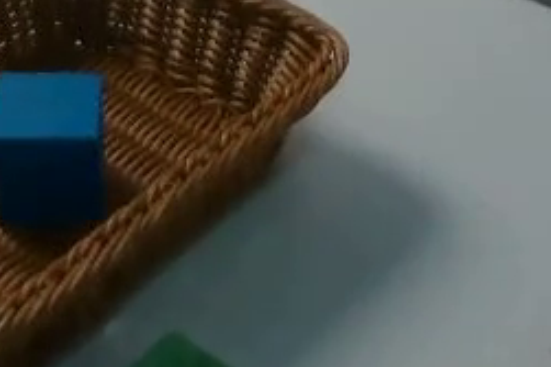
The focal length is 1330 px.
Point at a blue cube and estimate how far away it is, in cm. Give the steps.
Pixel: (42, 113)
Endpoints: (46, 73), (46, 227)
Apparent span = 227 - 73 = 154 px
Actual span: about 7.1 cm
Distance from the camera = focal length * actual span / apparent span = 1330 * 7.1 / 154 = 61.3 cm
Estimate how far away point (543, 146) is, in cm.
69.0
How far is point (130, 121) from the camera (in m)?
0.69
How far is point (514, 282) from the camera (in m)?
0.62
